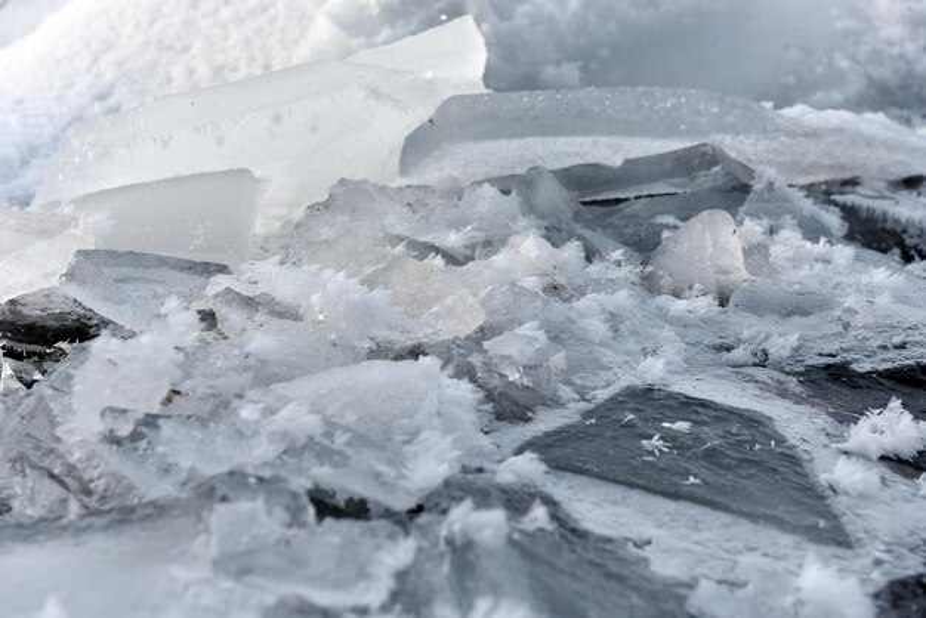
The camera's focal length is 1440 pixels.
> Estimate the actual length of the ice shard seen at (281,124). A rough figure will do. Reply in plain English.
The physical length of the ice shard seen at (281,124) comes to roughly 0.4 metres.
